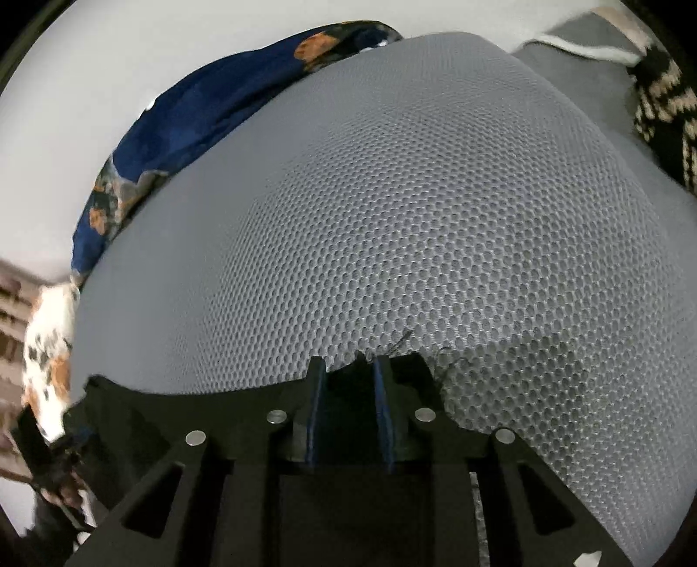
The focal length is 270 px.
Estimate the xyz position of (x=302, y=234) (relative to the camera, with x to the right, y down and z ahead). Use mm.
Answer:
(-28, -38, 164)

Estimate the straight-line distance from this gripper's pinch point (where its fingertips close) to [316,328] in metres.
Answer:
0.028

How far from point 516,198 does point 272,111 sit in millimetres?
286

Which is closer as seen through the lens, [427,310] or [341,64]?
[427,310]

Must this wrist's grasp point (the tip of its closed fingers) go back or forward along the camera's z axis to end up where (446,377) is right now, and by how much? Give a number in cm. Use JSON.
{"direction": "back", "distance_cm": 2.5}

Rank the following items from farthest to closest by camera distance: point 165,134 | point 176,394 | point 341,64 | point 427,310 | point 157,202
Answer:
point 157,202, point 165,134, point 341,64, point 176,394, point 427,310

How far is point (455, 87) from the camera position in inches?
6.10

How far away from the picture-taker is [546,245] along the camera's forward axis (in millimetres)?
99

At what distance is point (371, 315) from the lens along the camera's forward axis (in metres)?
0.128

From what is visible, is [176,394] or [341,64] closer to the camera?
[176,394]

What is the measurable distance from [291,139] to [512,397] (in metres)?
0.251

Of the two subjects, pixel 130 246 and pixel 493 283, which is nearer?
pixel 493 283

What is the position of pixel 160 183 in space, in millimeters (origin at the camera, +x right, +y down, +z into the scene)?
(-333, -200, 363)

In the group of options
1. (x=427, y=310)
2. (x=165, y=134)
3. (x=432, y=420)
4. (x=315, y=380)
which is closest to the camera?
(x=432, y=420)

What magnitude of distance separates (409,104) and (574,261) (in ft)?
0.539

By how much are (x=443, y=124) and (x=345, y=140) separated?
2.92 inches

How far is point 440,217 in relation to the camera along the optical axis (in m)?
0.127

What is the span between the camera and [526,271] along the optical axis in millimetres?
101

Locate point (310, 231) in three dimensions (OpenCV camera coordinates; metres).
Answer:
(-0.023, -0.039, 0.161)

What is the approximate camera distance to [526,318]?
0.097 meters

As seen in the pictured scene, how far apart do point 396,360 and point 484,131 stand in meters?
0.149

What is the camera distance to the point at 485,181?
0.122 m

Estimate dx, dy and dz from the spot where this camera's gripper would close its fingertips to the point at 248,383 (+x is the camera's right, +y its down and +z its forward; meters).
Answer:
(-0.060, 0.015, 0.018)

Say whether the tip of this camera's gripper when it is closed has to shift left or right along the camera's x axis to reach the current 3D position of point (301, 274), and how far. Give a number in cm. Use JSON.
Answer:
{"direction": "left", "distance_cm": 2.8}

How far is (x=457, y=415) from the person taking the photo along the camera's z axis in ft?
0.320

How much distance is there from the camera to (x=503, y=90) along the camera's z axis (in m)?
0.135

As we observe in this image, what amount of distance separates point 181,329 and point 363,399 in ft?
0.549
